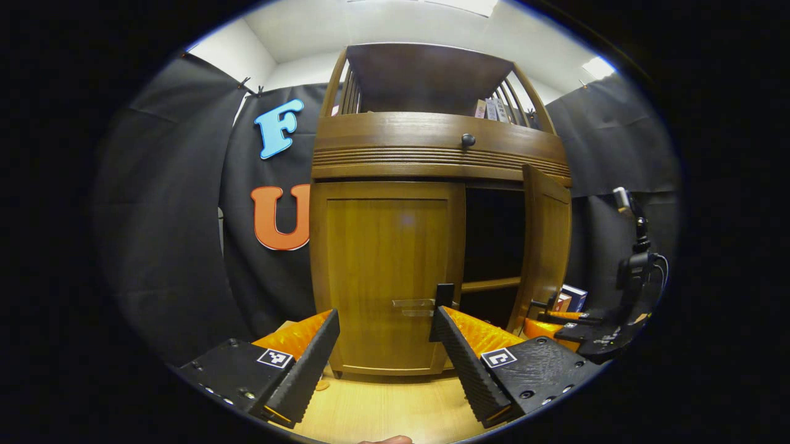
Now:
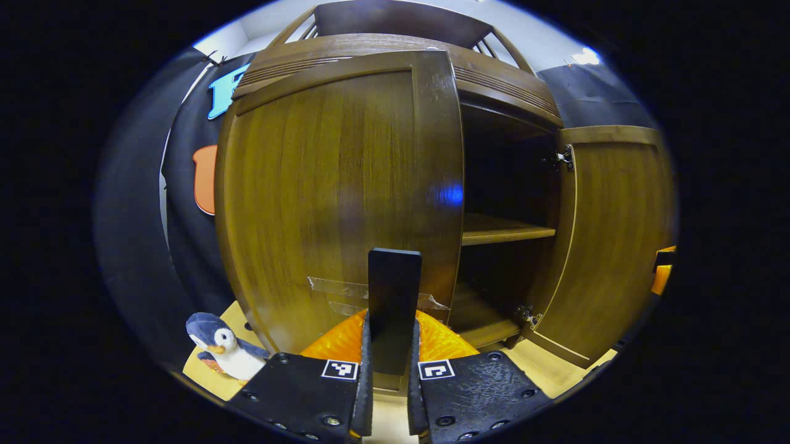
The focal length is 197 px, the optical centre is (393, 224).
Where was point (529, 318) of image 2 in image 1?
hidden
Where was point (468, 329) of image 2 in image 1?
hidden
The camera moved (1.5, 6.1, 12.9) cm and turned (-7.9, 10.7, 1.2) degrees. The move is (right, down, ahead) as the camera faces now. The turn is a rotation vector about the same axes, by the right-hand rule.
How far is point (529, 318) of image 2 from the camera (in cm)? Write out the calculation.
Same point in image 1: hidden, so can't triangulate
Depth by eye ≈ 29.8 cm
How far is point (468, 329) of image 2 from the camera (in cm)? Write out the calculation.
Same point in image 1: hidden, so can't triangulate
Depth by eye ≈ 35.6 cm
